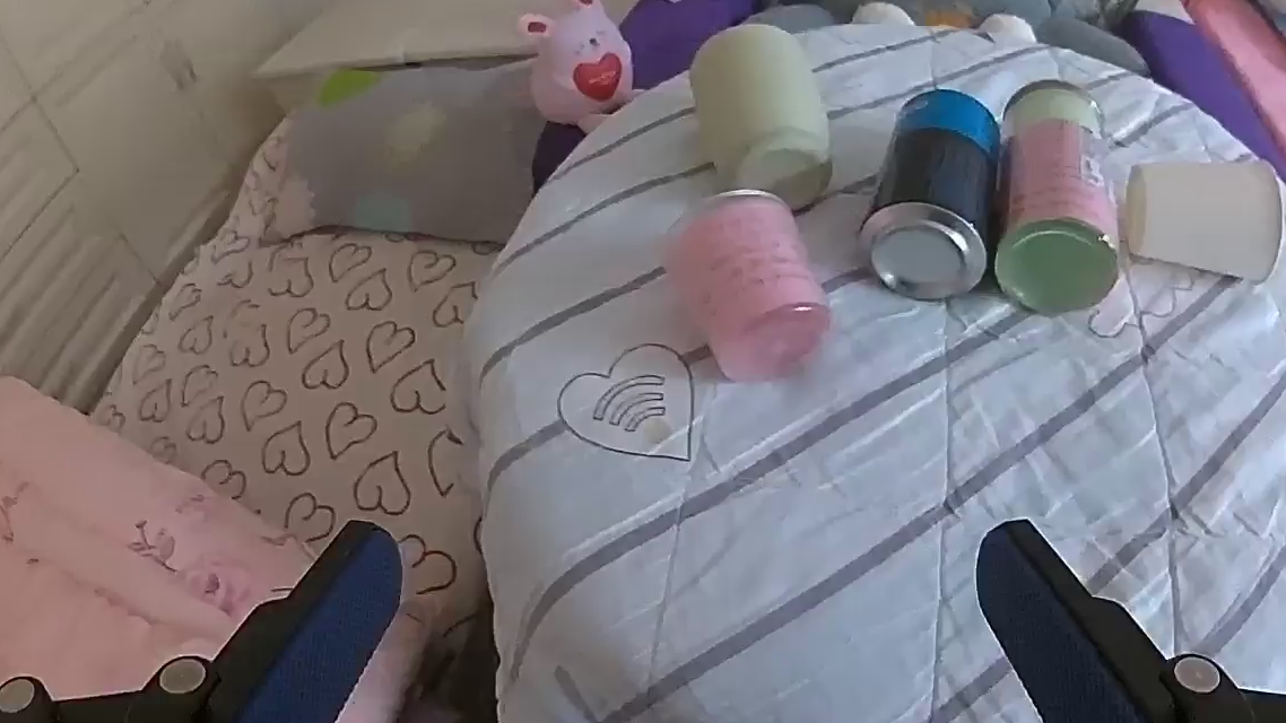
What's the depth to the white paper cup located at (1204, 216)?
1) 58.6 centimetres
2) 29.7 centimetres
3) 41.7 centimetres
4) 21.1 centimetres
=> 2) 29.7 centimetres
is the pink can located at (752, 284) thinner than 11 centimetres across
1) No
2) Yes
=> 2) Yes
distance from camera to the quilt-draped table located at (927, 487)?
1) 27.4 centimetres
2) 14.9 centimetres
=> 1) 27.4 centimetres
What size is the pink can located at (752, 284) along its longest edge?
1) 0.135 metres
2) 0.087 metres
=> 2) 0.087 metres
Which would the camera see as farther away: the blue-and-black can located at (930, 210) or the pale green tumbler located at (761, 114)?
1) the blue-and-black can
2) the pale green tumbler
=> 2) the pale green tumbler
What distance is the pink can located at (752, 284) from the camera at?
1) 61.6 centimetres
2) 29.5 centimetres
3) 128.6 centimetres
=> 2) 29.5 centimetres
